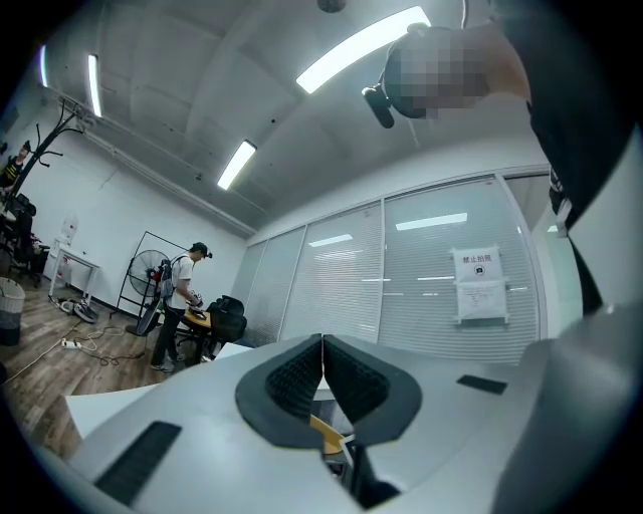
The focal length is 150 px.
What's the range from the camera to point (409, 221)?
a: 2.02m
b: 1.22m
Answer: b
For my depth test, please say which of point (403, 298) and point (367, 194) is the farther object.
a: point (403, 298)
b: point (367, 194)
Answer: b
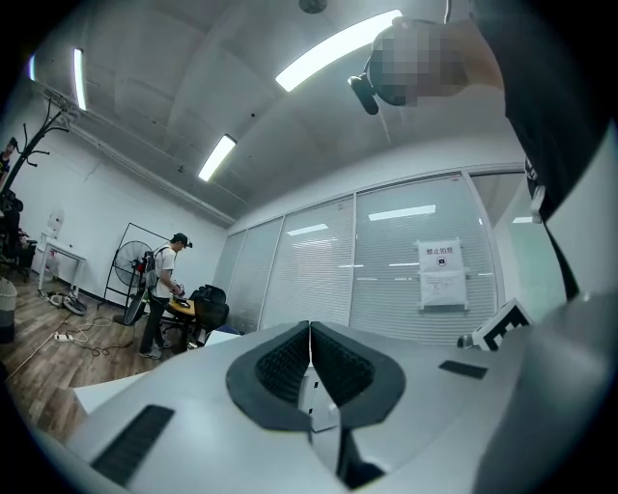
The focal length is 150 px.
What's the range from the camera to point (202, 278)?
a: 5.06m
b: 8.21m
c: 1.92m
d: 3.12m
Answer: d
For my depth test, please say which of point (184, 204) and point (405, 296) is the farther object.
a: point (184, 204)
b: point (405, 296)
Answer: a
